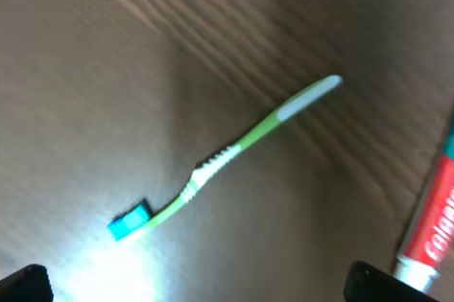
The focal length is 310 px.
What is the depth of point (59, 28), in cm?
21.2
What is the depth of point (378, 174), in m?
0.219
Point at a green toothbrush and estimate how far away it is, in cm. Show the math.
Position in the image: (135, 222)
Endpoints: (114, 237), (341, 81)
Apparent size = sqrt((341 - 114)^2 + (237 - 81)^2) = 275 px
Physical size ≈ 19.0 cm
Distance from the camera = focal length * physical size / apparent size = 310 * 19.0 / 275 = 21.4 cm
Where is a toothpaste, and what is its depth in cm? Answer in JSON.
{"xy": [449, 193], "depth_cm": 20.3}
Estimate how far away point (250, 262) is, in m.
0.224
